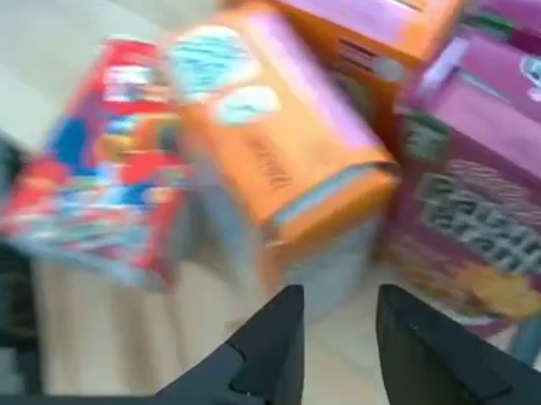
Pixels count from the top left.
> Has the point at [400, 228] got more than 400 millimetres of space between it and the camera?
No
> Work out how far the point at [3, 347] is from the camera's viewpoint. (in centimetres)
34 centimetres
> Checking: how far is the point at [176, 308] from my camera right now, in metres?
0.38 metres
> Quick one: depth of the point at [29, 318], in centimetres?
35 centimetres
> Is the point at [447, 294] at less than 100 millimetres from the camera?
No
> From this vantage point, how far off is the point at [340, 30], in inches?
5 inches
